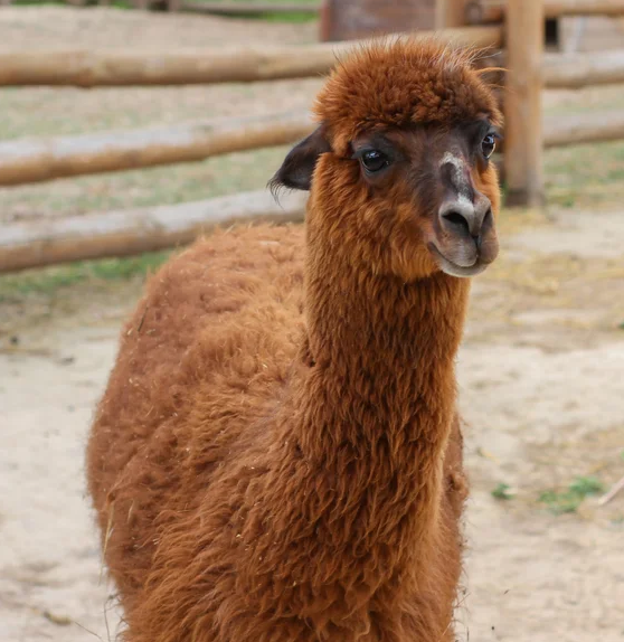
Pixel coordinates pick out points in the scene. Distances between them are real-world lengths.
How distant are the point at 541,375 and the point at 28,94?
932 centimetres

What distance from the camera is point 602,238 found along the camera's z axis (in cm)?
773

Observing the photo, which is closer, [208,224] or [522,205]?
[208,224]

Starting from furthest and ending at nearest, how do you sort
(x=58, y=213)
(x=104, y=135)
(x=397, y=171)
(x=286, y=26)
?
(x=286, y=26), (x=58, y=213), (x=104, y=135), (x=397, y=171)

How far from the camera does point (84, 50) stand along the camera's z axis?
6.34 m

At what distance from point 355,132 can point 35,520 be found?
7.97 feet

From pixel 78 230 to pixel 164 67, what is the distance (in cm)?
117

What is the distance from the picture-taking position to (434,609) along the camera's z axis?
243 cm

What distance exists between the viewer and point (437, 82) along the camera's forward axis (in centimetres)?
216

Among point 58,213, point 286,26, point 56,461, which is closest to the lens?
point 56,461

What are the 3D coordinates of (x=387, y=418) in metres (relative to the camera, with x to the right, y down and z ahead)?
(0.16, 0.21, 2.22)

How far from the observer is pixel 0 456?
14.8 feet

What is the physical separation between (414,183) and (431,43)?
1.57 feet

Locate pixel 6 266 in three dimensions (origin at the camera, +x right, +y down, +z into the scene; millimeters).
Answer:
(-1821, -323, 6276)

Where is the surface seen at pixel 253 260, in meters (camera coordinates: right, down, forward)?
(-0.19, -0.19, 3.36)

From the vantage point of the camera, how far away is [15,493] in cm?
423

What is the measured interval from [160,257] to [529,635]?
4.53 m

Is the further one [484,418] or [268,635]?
[484,418]

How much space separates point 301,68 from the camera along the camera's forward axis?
290 inches

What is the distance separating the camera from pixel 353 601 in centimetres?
225

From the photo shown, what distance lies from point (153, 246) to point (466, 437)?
9.62 feet

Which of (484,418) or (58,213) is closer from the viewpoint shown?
(484,418)

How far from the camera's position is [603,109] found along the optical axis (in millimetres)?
11674
